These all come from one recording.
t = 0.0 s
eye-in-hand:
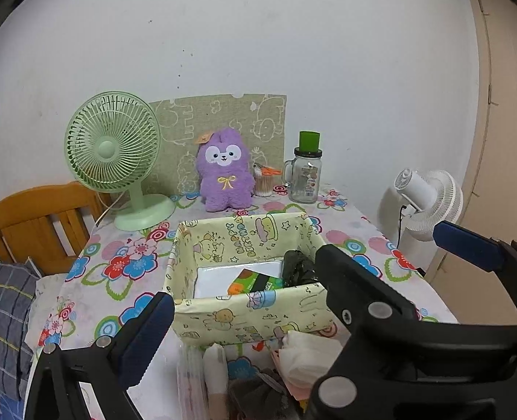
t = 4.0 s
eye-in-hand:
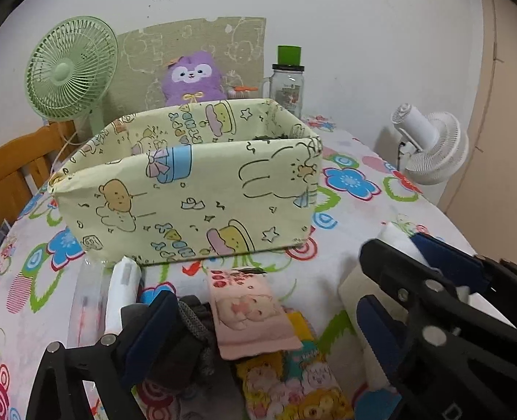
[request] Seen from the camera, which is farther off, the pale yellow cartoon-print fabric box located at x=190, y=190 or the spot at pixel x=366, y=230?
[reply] The spot at pixel x=366, y=230.
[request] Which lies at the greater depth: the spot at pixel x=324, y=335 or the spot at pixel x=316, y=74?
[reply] The spot at pixel x=316, y=74.
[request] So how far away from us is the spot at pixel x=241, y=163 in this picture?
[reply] 129 millimeters.
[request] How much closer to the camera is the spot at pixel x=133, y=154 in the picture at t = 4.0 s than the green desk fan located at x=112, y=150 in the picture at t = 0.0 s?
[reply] 103 millimeters.
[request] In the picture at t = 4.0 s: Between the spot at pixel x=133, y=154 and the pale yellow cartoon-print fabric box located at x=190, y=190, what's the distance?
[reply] 175 millimeters.
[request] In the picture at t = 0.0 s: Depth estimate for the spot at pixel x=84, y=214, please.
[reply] 596 millimeters.
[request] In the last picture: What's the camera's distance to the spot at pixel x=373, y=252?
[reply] 94 millimeters.
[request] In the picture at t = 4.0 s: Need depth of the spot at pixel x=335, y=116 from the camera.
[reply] 653 millimeters.
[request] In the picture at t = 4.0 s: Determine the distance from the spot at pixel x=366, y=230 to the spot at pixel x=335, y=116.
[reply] 564 millimeters.
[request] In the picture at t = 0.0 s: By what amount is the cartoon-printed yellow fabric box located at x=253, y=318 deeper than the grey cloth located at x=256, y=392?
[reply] 52 millimeters.
